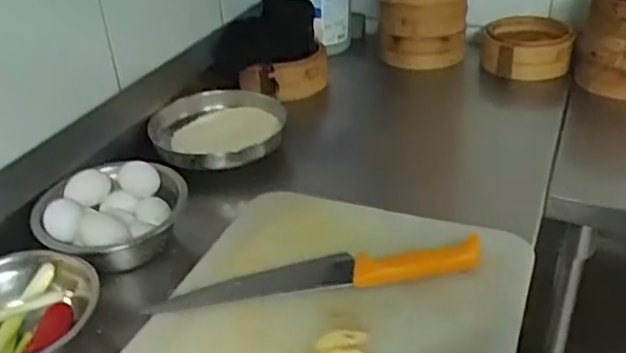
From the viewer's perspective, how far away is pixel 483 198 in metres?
1.327

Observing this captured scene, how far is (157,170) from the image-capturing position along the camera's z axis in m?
0.801

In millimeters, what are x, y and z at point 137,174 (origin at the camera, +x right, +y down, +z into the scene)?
(-222, -2, 803)

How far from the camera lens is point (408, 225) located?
74.1cm

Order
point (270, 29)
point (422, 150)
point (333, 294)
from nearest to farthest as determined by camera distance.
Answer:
point (333, 294) < point (270, 29) < point (422, 150)

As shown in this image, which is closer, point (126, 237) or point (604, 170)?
point (126, 237)

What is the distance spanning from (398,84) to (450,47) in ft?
0.370

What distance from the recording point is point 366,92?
3.721 feet

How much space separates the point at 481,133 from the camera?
1.128m

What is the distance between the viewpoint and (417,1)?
43.13 inches

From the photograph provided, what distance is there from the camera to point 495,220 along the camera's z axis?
1.392 meters

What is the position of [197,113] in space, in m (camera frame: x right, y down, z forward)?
(-0.176, -0.096, 0.975)

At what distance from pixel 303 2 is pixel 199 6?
0.205m

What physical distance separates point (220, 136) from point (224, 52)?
0.477ft

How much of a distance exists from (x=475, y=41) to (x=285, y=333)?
838 millimetres

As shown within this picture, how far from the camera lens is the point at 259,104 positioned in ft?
3.256

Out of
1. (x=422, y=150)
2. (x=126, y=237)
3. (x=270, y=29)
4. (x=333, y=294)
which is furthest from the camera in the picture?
(x=422, y=150)

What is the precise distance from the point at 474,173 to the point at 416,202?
162mm

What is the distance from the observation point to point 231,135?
1002 mm

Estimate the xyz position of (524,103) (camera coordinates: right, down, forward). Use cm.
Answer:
(37.5, -12.9, 112.7)

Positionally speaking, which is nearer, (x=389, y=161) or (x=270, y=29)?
(x=270, y=29)

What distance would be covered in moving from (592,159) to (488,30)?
31.9 centimetres

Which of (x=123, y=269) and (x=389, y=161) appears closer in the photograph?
(x=123, y=269)
